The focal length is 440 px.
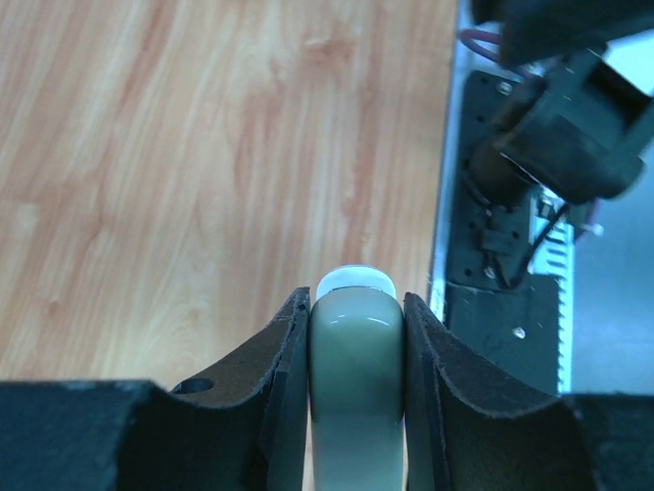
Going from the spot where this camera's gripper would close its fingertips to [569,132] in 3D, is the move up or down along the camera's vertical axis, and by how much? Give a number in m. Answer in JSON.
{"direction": "up", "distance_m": 0.083}

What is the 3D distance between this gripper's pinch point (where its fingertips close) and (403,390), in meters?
0.037

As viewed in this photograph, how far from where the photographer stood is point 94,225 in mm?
324

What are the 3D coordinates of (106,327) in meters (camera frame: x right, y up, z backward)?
(-0.148, -0.056, -0.310)

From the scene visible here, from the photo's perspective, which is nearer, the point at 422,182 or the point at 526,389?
the point at 526,389

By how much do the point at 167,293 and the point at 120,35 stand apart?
20.9 cm

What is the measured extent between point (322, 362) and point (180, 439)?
75 mm

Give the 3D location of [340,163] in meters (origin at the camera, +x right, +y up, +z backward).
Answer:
(0.012, 0.067, -0.364)

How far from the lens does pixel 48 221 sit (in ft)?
1.052

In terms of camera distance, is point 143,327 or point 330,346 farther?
point 143,327

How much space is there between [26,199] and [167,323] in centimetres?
13.0

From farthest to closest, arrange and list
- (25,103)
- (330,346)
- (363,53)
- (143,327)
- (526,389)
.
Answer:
(363,53)
(25,103)
(143,327)
(330,346)
(526,389)

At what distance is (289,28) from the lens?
0.386m

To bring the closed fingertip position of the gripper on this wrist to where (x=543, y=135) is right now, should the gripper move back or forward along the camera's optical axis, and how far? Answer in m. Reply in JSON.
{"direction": "forward", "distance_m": 0.097}

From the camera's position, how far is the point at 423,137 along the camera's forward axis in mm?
382

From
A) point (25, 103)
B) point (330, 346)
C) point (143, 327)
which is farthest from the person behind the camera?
point (25, 103)

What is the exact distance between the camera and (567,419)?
3.7cm

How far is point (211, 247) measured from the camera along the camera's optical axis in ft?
1.093

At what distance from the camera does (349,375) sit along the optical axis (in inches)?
4.64

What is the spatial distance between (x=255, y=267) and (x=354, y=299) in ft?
0.735

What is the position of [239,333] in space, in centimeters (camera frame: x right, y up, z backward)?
(-6.2, -6.3, -32.2)

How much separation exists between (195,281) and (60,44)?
21.0 cm

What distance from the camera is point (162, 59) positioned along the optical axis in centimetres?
36.1

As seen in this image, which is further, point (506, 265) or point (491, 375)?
point (506, 265)

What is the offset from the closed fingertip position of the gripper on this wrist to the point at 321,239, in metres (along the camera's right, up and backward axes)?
(-0.015, 0.023, -0.198)

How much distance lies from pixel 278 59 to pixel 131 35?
0.378 ft

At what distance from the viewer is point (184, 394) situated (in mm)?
70
